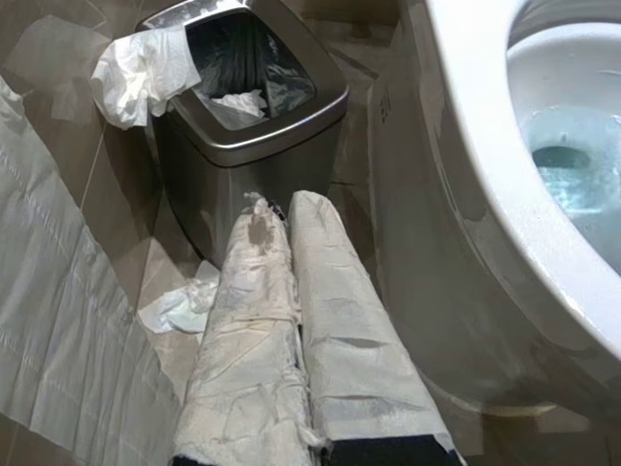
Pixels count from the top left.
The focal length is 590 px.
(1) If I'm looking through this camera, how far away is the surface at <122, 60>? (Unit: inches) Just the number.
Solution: 22.7
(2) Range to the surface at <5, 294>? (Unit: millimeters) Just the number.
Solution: 202
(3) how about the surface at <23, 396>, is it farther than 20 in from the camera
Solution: No
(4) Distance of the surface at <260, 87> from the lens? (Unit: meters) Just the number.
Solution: 0.728
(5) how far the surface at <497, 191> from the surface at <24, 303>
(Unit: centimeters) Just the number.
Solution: 30.9
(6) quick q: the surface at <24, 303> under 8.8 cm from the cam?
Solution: No
